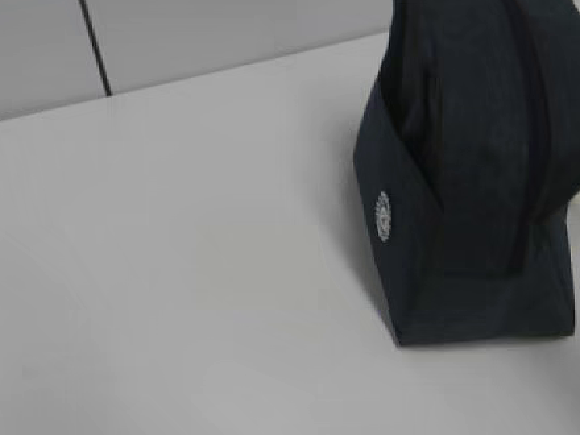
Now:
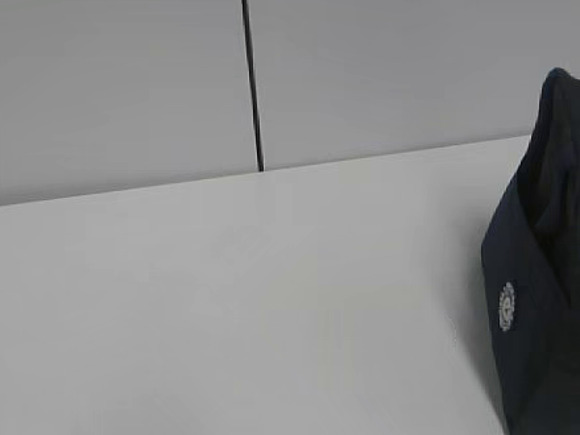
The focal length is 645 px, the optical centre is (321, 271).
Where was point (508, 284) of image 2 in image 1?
[382, 193]
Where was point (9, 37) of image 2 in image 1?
out of view
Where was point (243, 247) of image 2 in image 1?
[99, 186]
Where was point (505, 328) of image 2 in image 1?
[384, 238]
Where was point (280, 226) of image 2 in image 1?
[138, 157]
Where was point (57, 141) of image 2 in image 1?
out of view
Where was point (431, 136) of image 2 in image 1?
[290, 39]
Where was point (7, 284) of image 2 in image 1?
out of view
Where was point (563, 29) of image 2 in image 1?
out of view
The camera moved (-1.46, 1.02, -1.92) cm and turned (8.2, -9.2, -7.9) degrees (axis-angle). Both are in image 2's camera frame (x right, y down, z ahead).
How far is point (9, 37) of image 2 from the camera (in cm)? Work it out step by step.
In image 1: out of view, so can't triangulate
Depth ≈ 47.5 cm
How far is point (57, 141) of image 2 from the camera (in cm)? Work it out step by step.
In image 1: out of view, so can't triangulate
Depth ≈ 54.7 cm
